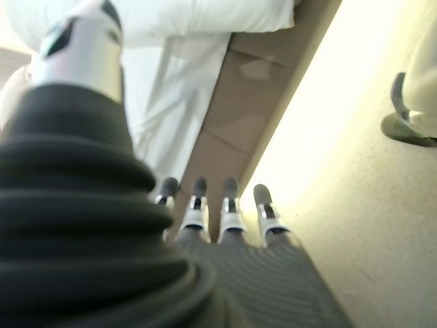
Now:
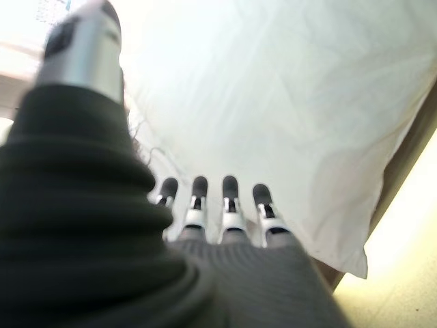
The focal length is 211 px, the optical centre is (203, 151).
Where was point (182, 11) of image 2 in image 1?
out of view
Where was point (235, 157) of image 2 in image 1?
[140, 93]
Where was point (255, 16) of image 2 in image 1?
out of view
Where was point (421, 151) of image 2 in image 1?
[298, 82]
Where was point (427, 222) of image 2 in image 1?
[303, 146]
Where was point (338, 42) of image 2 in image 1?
out of view
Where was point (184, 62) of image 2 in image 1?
out of view
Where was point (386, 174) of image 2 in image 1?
[269, 104]
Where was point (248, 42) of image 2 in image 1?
out of view
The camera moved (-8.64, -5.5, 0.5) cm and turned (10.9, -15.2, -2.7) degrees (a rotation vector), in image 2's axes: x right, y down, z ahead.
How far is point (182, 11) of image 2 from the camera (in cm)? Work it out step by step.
In image 1: out of view, so can't triangulate
Estimated depth ≈ 64.9 cm
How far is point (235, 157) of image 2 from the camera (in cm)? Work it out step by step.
In image 1: (140, 93)
Lens distortion: small
Without the rotation = (140, 93) rotated by (-10.9, 15.2, 2.7) degrees = (201, 135)
Disparity in x = 201 - 235 = -34 px
Pixels from centre = 201 - 203 = -2 px
Depth = (focal length · move right - pixels from centre · move ahead) / disparity = (211 · (-8.64) - (-2) · 0.5) / (-34) = (-1823.04 - (-1)) / (-34) = -1822.04 / (-34) = 53.6 cm
